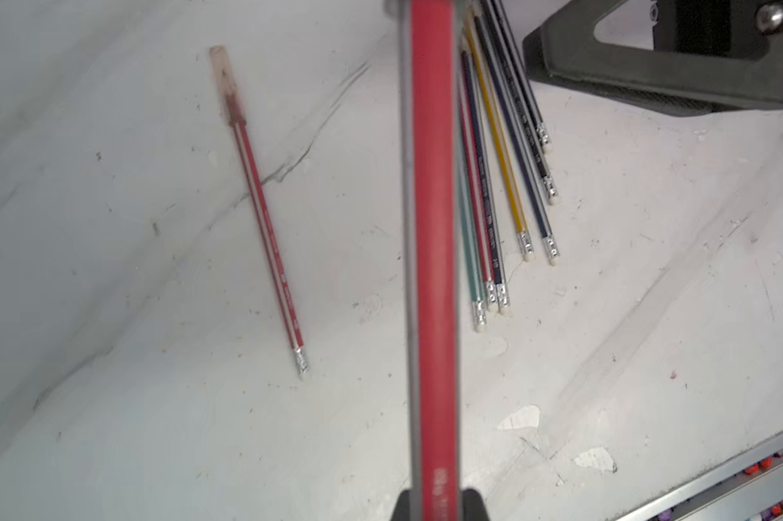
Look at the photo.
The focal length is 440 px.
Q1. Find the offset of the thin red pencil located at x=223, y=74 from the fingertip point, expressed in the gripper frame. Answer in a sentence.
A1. You'd move 5.4 inches left, 2.6 inches up and 9.2 inches forward.

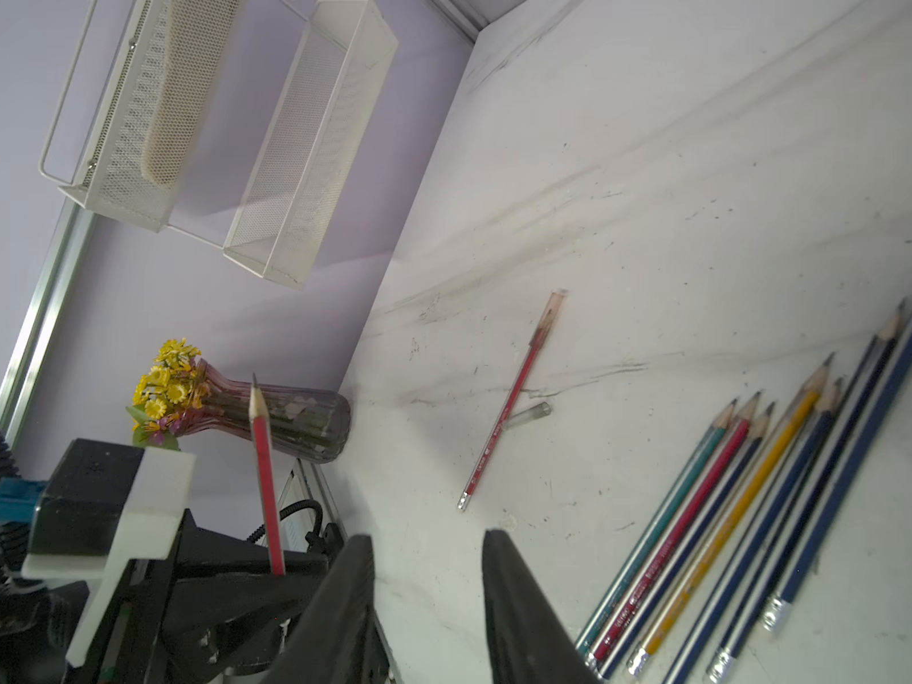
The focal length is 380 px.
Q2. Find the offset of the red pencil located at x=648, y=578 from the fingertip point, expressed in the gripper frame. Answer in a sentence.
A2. You'd move 4.9 inches right, 4.8 inches down and 2.9 inches forward.

